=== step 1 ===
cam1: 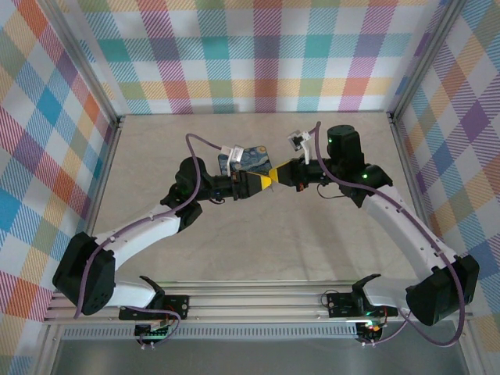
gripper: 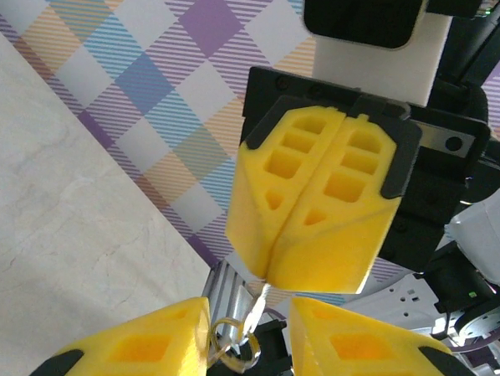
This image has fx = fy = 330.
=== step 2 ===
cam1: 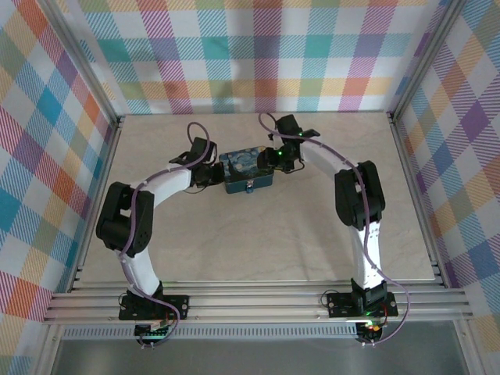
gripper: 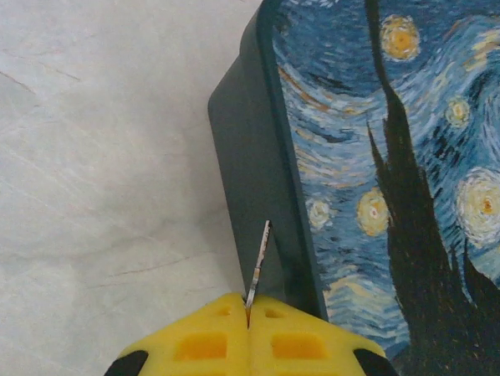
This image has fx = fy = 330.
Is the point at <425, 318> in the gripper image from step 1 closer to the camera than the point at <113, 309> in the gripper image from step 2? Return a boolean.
False
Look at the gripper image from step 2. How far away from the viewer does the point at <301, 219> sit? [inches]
3.0 in.
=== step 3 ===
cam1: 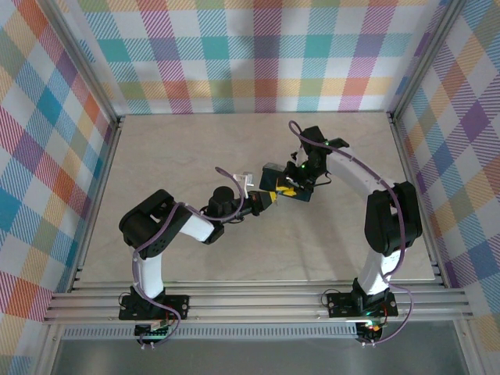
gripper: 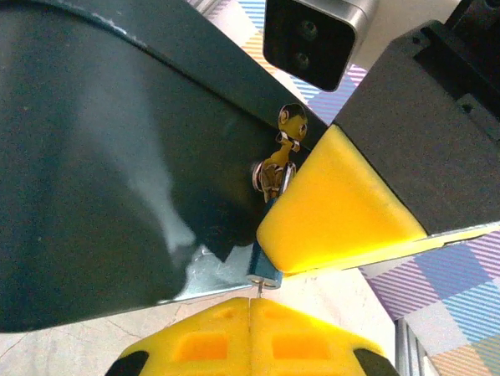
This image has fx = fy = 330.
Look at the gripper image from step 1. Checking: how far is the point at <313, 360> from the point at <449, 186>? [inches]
4.1 in.
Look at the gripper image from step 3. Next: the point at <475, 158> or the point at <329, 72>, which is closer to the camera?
The point at <475, 158>.
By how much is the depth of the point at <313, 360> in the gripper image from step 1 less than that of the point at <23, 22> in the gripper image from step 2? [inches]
2.4 in.
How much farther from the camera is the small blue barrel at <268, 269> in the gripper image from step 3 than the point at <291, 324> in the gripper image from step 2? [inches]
0.9 in.
